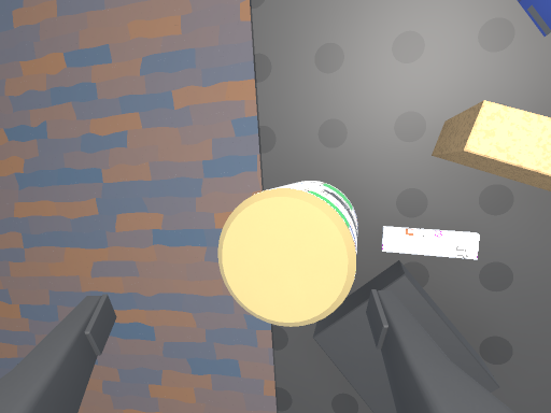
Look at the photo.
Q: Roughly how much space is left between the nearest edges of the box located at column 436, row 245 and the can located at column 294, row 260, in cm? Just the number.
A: 1.9
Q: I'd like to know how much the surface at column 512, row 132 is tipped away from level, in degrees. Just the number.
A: 0
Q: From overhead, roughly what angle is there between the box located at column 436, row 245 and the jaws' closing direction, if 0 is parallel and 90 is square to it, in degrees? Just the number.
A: 2
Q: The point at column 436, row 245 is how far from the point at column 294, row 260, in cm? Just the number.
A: 13.3
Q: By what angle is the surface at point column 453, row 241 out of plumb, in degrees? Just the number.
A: 90
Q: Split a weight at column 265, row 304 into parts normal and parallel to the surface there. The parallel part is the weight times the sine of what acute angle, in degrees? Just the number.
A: 0
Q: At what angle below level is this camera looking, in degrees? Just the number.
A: 75
